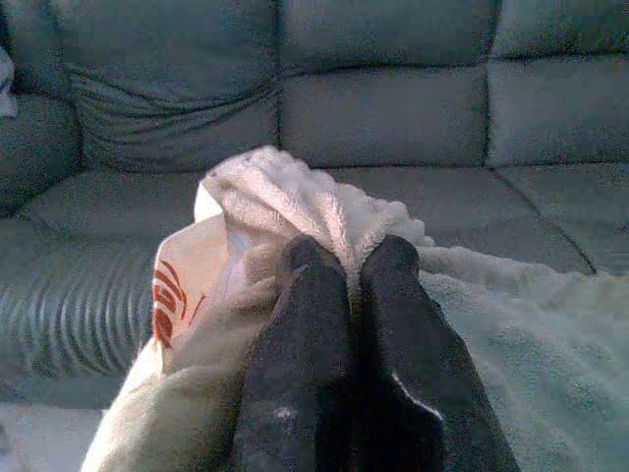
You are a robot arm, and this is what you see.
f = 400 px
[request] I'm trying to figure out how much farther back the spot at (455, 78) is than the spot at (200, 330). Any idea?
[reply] About 927 millimeters.
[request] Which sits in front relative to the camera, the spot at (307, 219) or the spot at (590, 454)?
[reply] The spot at (590, 454).
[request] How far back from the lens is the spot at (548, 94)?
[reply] About 994 millimeters.
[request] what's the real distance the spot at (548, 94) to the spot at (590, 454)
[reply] About 1122 millimeters.
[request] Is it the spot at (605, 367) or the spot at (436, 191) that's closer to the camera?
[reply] The spot at (605, 367).
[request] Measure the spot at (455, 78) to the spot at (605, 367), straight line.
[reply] About 1048 millimeters.
